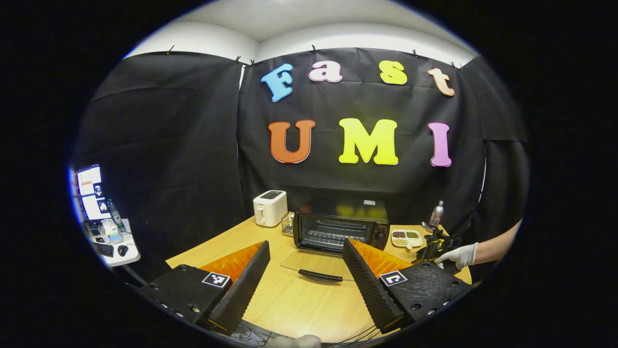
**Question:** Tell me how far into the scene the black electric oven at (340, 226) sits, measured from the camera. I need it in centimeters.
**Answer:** 61.5 centimeters

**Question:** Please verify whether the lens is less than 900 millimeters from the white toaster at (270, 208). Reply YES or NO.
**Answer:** YES

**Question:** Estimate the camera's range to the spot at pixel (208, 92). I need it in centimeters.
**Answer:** 65.9 centimeters

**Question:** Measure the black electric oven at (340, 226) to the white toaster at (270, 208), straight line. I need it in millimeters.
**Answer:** 323 millimeters

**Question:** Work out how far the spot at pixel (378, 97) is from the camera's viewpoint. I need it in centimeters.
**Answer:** 69.9 centimeters

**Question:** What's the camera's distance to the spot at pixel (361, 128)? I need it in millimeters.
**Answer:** 760 millimeters

